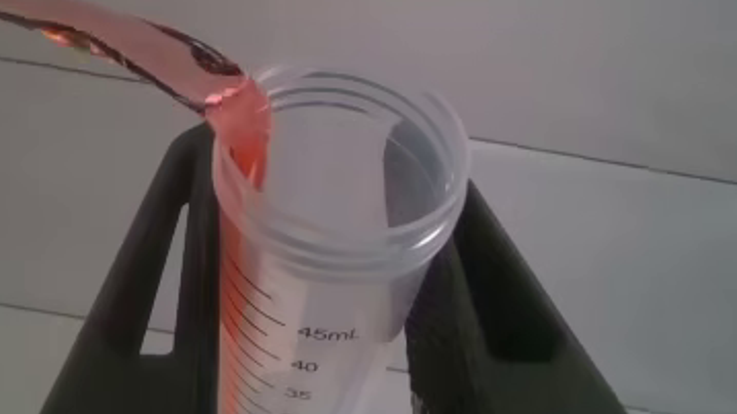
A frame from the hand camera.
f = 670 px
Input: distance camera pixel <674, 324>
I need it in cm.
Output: 129
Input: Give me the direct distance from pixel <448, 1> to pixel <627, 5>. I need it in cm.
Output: 31
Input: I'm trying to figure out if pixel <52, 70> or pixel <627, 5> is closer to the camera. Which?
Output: pixel <52, 70>
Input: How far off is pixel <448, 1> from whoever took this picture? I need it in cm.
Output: 115
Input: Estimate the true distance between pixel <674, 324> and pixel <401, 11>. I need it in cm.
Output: 73
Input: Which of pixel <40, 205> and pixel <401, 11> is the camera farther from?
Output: pixel <401, 11>
